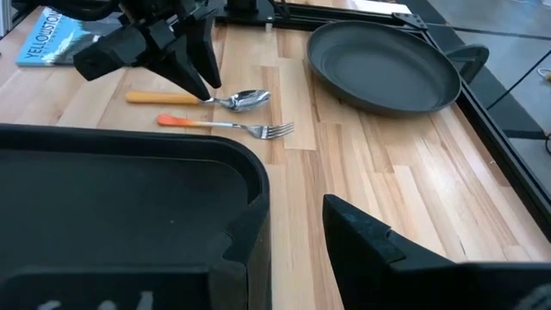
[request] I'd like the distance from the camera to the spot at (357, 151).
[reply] About 36.3 cm.
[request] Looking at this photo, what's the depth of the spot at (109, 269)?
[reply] About 3.4 cm.
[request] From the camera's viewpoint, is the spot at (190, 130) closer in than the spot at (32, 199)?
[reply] No.
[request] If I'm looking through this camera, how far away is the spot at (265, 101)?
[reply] About 37.8 cm.
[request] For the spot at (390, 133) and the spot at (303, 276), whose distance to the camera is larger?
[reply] The spot at (390, 133).
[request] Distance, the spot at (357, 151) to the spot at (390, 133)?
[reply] About 6.8 cm.
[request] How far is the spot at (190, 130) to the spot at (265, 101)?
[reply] About 10.6 cm.
